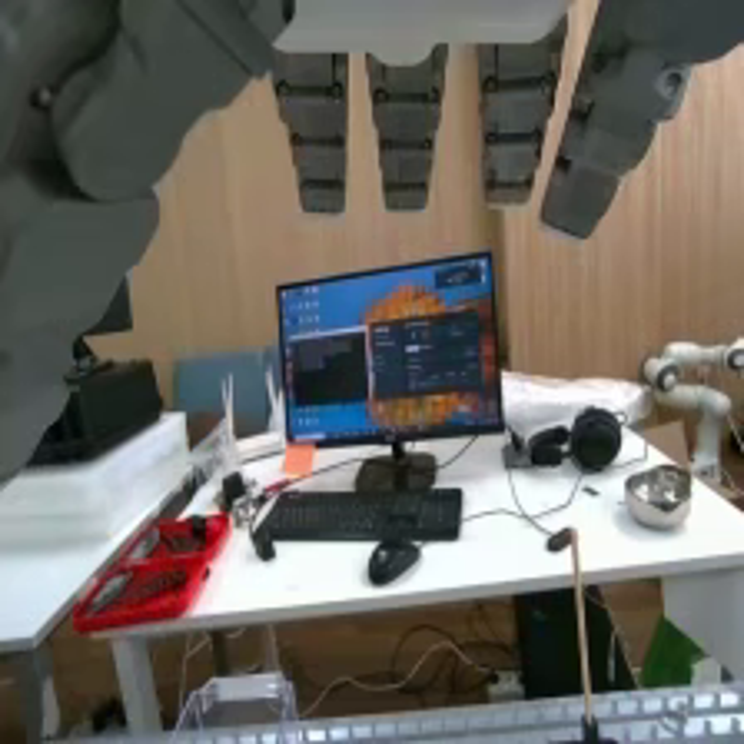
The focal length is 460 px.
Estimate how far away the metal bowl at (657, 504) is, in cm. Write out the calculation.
Actual size: about 11.4 cm
Edge pixels: (657, 466), (657, 529)
Size in the image = 529 - 466 = 63 px
Distance from the camera = focal length * actual size / size in the image = 460 * 11.4 / 63 = 83.2 cm
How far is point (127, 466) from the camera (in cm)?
117.0
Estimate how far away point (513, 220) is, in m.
2.541
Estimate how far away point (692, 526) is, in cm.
81.8
